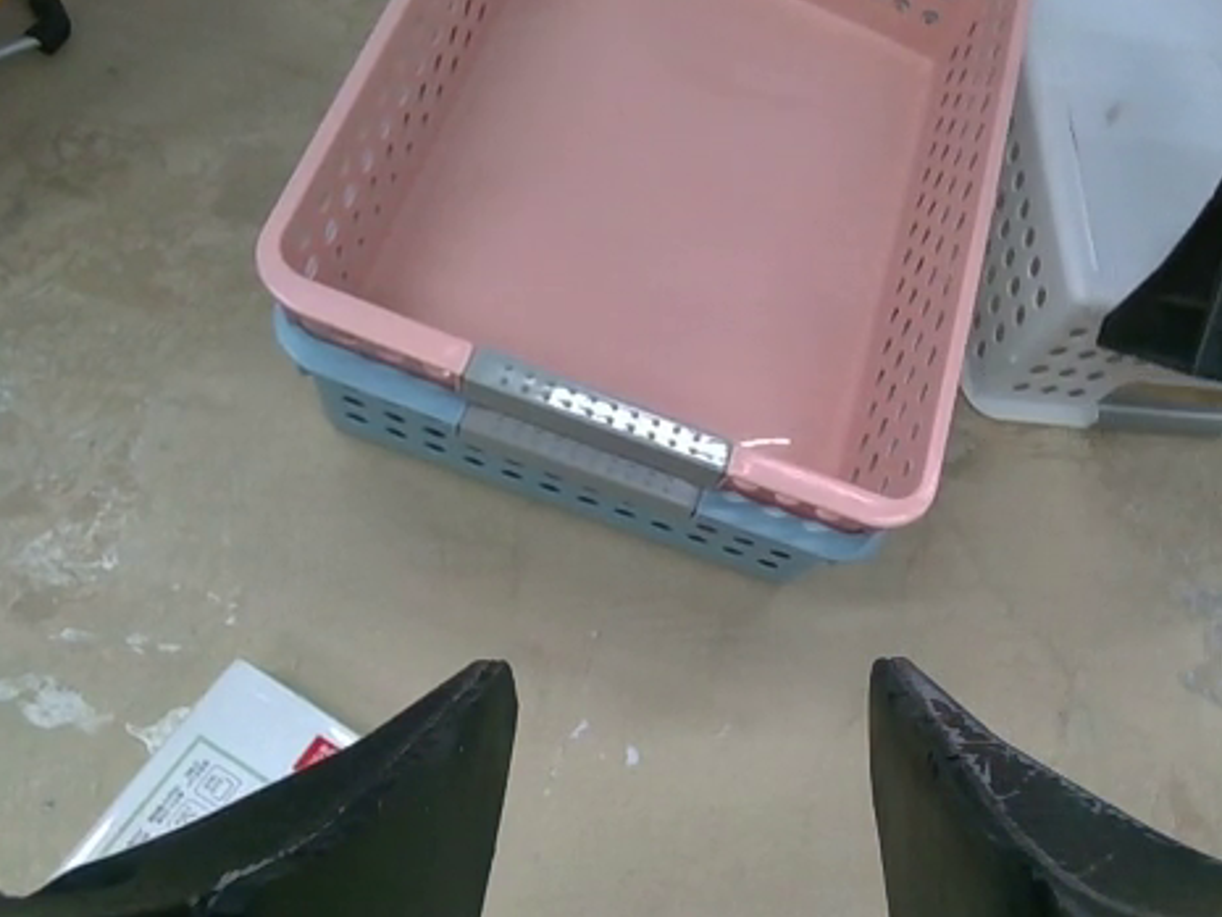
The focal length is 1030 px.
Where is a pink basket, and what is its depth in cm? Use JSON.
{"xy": [642, 179], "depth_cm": 42.8}
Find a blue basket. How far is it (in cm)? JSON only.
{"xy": [379, 403], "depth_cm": 32.7}
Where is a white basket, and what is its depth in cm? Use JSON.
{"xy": [1181, 1], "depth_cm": 48.9}
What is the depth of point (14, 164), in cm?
38.7
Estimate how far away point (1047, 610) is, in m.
0.454
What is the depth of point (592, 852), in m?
0.367
